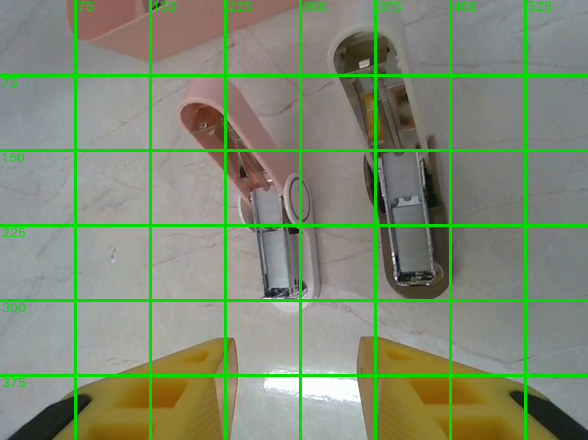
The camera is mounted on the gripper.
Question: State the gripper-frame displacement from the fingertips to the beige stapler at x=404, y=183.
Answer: right by 0.043 m, up by 0.024 m, forward by 0.065 m

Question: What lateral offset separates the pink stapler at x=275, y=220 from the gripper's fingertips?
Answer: left by 0.008 m

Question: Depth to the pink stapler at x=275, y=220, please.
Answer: 0.166 m

